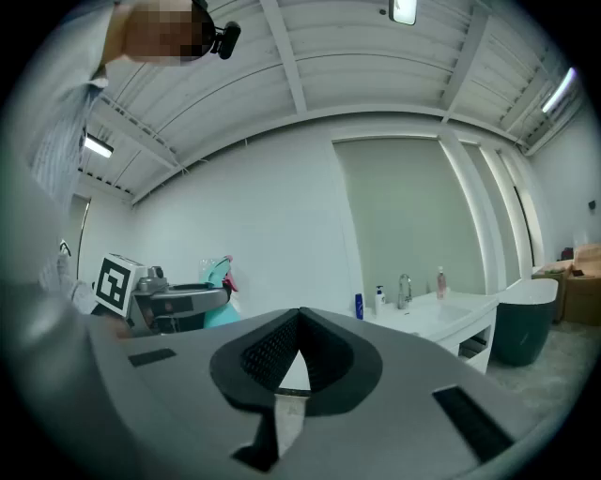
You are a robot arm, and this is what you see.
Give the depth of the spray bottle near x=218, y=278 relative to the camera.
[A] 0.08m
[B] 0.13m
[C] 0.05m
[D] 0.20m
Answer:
D
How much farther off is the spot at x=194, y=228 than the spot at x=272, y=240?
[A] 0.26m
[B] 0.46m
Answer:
A
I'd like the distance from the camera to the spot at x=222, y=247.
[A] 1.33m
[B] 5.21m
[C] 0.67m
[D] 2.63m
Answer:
A
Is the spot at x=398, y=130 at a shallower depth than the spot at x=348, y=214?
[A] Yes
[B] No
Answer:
B
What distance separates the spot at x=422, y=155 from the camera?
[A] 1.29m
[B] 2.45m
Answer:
A
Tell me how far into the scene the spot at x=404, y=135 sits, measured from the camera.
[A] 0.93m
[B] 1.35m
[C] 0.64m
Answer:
B
